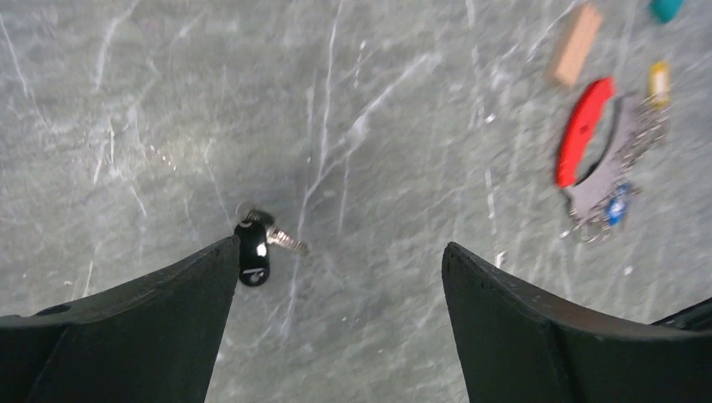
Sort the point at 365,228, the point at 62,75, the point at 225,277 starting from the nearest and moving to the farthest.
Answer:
the point at 225,277
the point at 62,75
the point at 365,228

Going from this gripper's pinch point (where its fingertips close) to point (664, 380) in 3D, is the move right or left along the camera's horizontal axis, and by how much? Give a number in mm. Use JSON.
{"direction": "right", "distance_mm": 46}

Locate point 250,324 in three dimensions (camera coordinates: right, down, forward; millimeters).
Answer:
(-75, 87, 260)

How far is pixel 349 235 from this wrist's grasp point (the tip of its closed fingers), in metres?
0.13

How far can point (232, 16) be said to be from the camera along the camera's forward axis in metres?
0.24

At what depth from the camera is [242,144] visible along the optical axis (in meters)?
0.25

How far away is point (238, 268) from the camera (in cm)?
14.8

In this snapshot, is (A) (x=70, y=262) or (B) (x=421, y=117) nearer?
(A) (x=70, y=262)

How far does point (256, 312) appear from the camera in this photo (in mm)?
261

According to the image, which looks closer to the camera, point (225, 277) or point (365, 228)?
point (225, 277)

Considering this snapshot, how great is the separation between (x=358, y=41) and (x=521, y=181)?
191 mm

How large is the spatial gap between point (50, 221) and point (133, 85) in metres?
0.10

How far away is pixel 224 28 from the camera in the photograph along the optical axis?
0.782 feet

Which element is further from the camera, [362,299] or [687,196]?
[687,196]

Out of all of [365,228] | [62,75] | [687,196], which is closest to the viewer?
[62,75]

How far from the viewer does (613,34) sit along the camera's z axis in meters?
0.36

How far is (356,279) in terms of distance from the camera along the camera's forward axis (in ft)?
0.94

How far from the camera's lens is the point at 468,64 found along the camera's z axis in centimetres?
30.3

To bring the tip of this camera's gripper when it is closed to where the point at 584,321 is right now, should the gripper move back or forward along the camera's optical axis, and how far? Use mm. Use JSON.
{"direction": "back", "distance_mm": 79}

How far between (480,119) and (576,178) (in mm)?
127

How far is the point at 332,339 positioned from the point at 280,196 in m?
0.12

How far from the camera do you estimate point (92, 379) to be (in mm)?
66

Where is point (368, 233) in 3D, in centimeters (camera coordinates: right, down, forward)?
(1.0, 2.4, 28.5)

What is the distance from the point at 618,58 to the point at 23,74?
19.14 inches

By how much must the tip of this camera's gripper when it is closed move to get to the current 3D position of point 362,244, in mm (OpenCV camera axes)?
(12, 15, 135)

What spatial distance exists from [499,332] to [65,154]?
0.25m

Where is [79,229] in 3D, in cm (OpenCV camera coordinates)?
(-17.0, 1.6, 22.0)
